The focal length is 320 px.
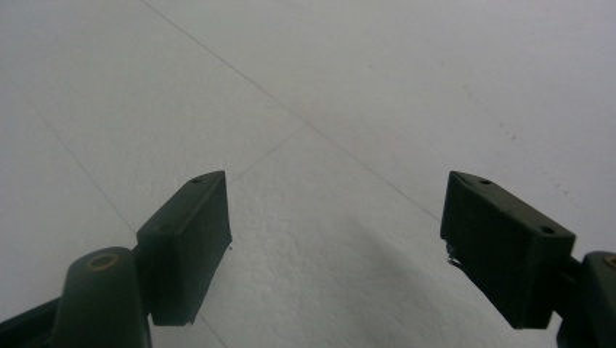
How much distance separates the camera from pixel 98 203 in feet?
0.435

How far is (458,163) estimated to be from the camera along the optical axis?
6.07 inches

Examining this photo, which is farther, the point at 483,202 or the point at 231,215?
the point at 231,215

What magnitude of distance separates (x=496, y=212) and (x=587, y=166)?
5.00 inches

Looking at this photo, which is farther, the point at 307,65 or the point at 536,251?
the point at 307,65

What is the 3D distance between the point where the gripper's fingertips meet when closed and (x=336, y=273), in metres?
0.034

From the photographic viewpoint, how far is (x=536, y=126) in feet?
0.558

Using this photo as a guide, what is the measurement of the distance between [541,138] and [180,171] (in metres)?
0.184

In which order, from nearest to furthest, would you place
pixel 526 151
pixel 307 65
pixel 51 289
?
1. pixel 51 289
2. pixel 526 151
3. pixel 307 65

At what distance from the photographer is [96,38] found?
0.191m

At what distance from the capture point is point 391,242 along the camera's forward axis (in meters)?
0.130

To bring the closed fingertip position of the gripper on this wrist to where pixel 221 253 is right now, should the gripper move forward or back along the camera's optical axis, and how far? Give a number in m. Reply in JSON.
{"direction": "back", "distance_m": 0.020}

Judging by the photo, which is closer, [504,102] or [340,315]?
[340,315]

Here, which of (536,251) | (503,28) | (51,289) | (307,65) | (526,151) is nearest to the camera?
(536,251)

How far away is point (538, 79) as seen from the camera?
0.631ft

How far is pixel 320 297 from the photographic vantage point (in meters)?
0.117

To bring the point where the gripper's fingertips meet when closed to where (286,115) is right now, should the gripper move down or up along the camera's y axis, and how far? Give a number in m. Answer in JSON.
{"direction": "up", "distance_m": 0.037}

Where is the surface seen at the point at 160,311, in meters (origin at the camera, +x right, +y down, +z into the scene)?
(-0.032, 0.030, 0.067)

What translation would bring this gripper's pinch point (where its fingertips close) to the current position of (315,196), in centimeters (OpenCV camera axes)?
(-0.5, 0.4, 2.8)

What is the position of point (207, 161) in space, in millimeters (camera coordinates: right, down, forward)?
(-47, -6, 147)

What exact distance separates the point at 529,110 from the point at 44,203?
245 millimetres

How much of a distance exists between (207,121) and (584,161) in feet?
0.631

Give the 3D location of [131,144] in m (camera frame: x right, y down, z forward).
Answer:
(-0.084, -0.014, 0.150)

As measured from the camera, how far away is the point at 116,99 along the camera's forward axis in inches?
6.49

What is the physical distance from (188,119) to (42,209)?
72 millimetres

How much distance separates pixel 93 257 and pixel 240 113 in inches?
4.42

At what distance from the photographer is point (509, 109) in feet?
0.579
